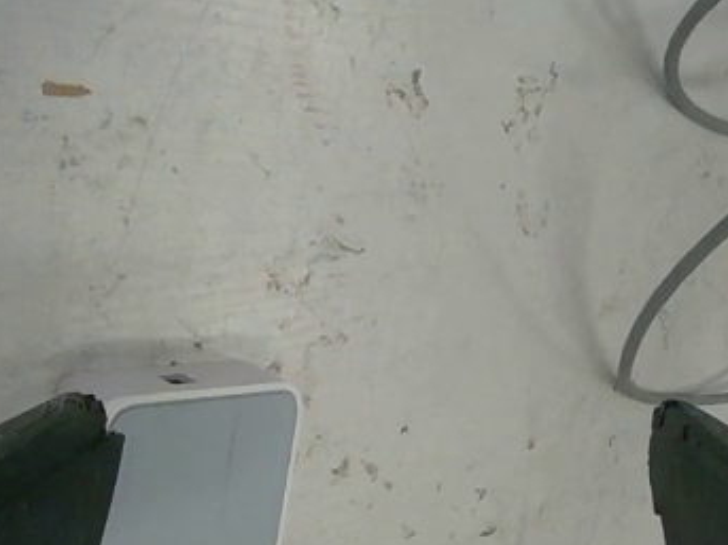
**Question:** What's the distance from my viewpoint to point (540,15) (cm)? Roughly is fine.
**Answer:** 35

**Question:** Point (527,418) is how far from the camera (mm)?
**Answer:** 414

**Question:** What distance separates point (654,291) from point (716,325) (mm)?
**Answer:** 98

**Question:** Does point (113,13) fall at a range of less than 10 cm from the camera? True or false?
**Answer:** False.

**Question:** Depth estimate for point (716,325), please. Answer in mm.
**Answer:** 539

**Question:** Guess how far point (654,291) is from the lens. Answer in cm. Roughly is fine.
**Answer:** 47

